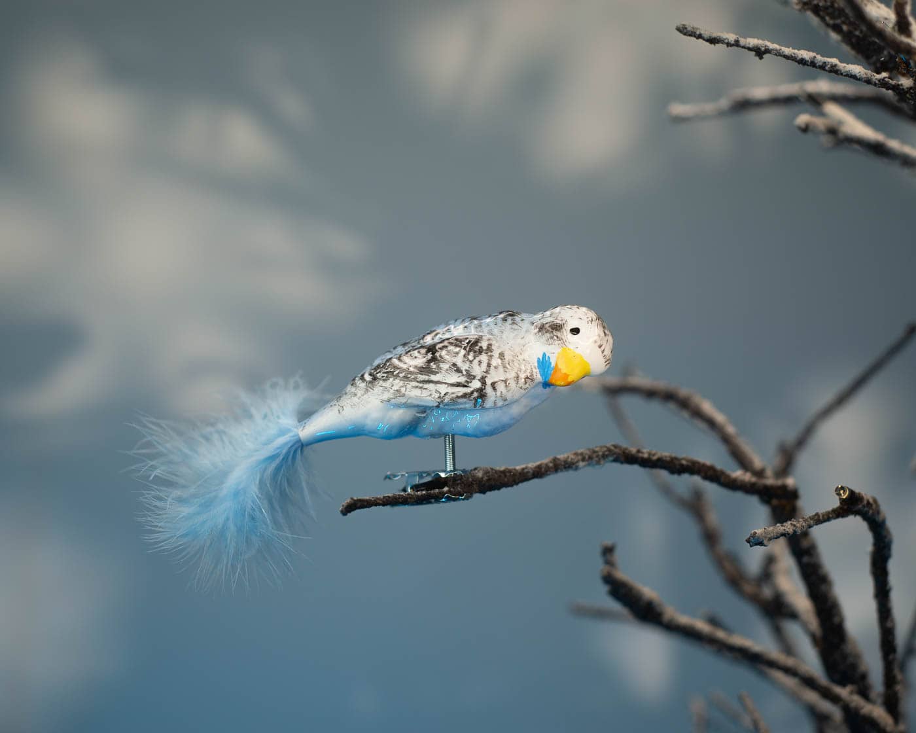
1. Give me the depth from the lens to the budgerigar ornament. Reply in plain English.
Roughly 36.8 centimetres from the viewpoint.
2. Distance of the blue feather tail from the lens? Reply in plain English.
Approximately 37.4 centimetres.
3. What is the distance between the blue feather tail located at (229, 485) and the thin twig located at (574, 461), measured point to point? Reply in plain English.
They're about 10.4 centimetres apart.
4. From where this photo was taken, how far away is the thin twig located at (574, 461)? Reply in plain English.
Estimated at 37.1 centimetres.
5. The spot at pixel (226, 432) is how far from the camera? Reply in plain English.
38.7 centimetres, roughly.
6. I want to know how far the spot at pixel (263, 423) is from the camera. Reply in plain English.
I'd estimate 38.3 centimetres.
